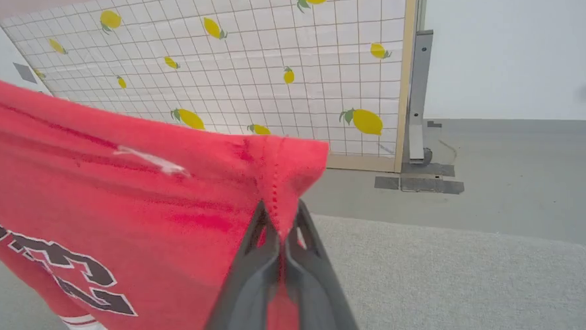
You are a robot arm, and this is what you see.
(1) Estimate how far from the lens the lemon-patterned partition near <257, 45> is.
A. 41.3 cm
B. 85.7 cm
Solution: B.
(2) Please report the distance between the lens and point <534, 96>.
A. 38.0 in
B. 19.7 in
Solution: A.
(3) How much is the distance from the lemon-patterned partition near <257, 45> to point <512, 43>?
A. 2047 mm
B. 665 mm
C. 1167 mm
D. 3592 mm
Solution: B.
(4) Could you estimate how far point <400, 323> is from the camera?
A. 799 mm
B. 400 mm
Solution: B.
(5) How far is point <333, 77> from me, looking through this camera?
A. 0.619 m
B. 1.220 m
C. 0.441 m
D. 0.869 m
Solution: D.
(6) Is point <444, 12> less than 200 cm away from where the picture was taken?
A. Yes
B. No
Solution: A.
